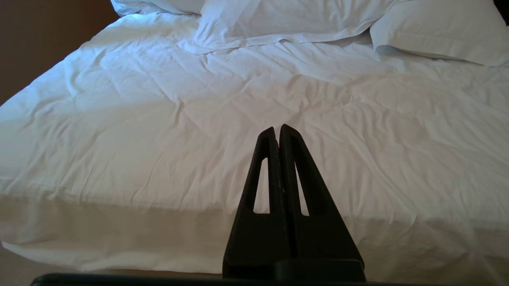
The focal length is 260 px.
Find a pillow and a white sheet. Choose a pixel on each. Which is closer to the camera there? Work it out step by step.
Pillow: at (241, 23), depth ≈ 93.2 cm
White sheet: at (131, 128), depth ≈ 62.0 cm
Comparison: 62.0 < 93.2
Closer to the camera: white sheet
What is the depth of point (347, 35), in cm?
93.2
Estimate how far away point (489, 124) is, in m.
0.598
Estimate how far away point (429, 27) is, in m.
0.796
